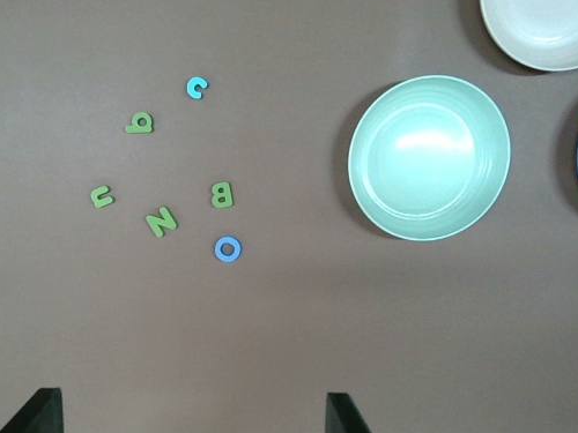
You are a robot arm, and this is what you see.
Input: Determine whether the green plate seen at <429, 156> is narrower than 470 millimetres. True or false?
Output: True
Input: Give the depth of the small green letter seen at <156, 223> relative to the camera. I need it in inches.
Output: 23 inches
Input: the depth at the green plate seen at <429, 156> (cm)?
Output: 56 centimetres
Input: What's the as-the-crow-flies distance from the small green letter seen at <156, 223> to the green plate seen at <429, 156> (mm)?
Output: 354 millimetres
